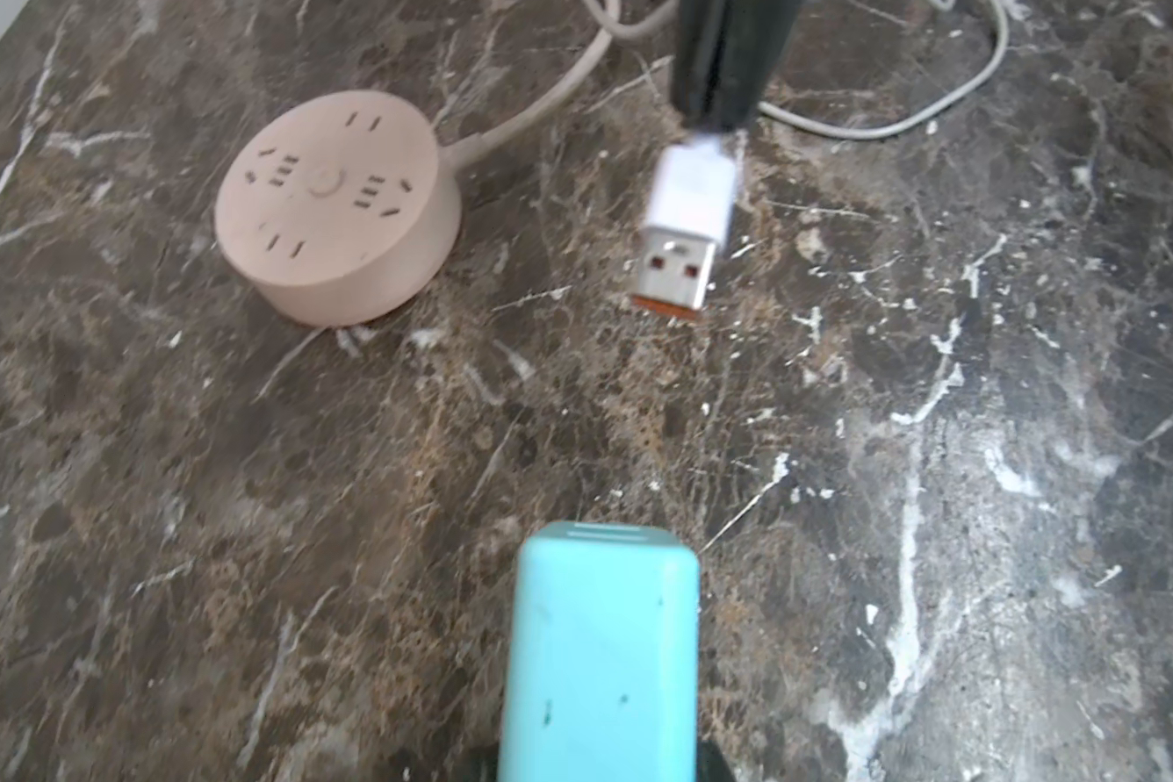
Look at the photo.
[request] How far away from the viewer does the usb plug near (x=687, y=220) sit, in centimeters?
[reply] 10.0 centimeters
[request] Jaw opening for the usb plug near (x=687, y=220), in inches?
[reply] 0.6 inches
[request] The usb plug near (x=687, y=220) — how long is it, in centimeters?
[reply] 3.1 centimeters
